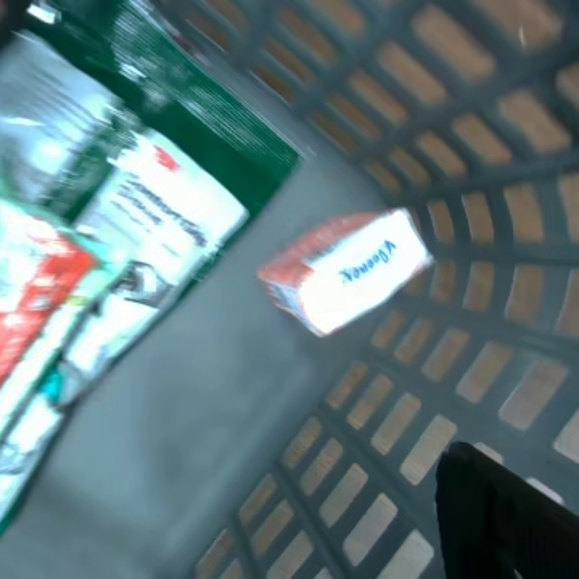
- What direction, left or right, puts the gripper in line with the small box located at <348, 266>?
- It's right for the small box located at <348, 266>.
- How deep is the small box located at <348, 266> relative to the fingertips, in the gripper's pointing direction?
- 11 cm ahead.
